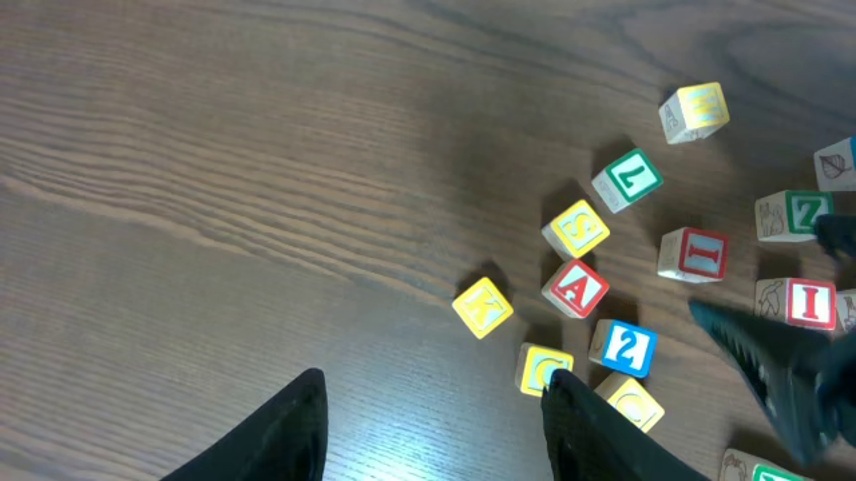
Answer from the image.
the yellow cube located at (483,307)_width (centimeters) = 3
